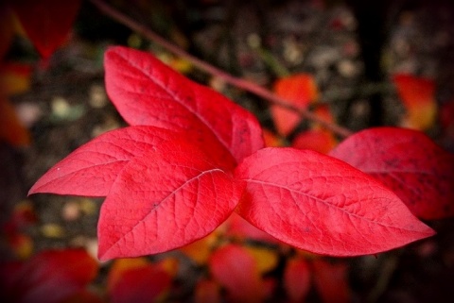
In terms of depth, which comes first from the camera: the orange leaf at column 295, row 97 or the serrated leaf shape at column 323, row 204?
The serrated leaf shape sits closer.
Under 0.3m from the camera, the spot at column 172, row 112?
Yes
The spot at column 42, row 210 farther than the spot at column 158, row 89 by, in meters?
by 0.214m
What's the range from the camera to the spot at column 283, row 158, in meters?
The camera is 0.140m from the spot at column 283, row 158.
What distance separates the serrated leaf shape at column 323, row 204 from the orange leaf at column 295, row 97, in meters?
The distance is about 0.149m.
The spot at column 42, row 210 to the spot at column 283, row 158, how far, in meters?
Roughly 0.269m.
